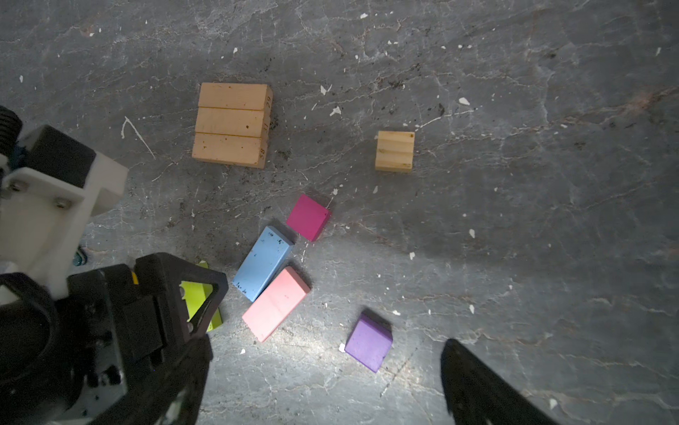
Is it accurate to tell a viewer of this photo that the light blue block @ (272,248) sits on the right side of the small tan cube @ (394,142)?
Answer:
no
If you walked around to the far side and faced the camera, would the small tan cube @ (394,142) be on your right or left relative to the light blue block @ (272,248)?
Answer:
left
